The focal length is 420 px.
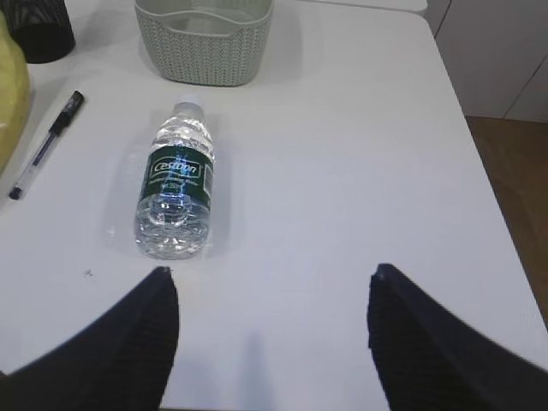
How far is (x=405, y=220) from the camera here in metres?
0.412

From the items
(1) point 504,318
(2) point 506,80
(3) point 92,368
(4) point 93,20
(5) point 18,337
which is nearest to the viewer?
(3) point 92,368

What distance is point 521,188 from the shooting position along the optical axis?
4.851ft

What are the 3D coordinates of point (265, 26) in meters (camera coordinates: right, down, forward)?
(-0.011, -0.178, 0.460)

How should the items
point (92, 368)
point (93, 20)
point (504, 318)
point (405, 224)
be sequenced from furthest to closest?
1. point (93, 20)
2. point (405, 224)
3. point (504, 318)
4. point (92, 368)

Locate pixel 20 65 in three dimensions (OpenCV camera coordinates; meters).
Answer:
(-0.263, -0.128, 0.436)

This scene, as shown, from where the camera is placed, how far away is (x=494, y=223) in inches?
16.49

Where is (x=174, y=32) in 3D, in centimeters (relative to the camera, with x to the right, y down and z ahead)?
(-10.7, -16.6, 44.6)

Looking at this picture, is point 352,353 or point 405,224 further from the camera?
point 405,224

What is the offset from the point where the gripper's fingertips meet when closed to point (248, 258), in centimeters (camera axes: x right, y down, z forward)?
(-2.3, 3.5, 25.0)

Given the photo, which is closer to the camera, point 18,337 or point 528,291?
point 18,337

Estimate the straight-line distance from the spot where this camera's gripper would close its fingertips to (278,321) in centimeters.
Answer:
23.2

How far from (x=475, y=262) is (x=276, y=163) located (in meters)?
0.213

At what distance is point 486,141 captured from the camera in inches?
63.48

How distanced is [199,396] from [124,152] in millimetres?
250

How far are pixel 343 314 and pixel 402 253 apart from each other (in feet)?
0.282

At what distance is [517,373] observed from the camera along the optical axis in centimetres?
6.8

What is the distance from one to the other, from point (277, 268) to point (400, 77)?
33.4 cm

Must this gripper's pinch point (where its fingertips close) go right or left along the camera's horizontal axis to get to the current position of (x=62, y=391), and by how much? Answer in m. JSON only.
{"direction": "left", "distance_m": 0.031}

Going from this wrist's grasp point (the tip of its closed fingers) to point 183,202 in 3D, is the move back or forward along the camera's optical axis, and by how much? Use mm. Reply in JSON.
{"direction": "forward", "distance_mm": 216}

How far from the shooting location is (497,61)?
145.0 centimetres

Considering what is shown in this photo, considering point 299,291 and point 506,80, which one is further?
point 506,80

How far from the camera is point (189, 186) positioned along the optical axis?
0.346 metres

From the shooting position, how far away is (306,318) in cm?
34.2

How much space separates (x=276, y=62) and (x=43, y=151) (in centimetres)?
30.1

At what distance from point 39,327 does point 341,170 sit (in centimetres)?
30.4

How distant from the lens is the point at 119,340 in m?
0.081
